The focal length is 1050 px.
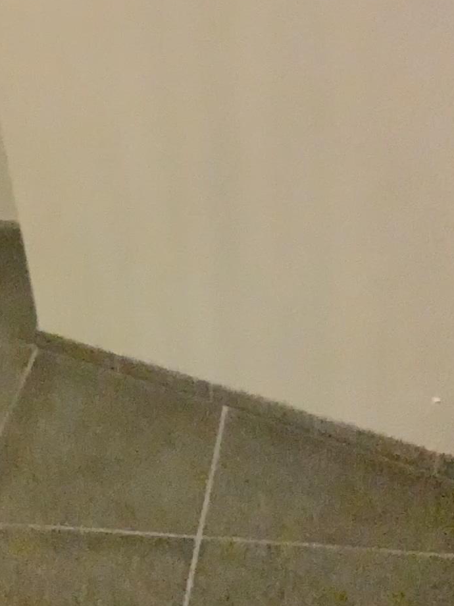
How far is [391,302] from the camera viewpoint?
7.69 ft

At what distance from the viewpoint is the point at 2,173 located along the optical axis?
11.6 ft

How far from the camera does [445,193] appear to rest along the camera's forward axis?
215 centimetres

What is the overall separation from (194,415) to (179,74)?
0.87 m

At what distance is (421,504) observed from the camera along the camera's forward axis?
2399 mm

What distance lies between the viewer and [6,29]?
2.53 metres

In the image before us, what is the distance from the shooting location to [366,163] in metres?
2.21

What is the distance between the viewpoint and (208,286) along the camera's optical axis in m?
2.59

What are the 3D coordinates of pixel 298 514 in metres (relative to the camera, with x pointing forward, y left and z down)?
(2.40, -0.16, 0.48)

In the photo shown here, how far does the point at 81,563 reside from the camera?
2.30m

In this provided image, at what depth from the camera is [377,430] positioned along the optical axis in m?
2.54

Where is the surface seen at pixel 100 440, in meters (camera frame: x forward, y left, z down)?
(2.66, 0.32, 0.35)

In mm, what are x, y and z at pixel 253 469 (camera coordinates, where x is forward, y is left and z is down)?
(2529, -65, 401)
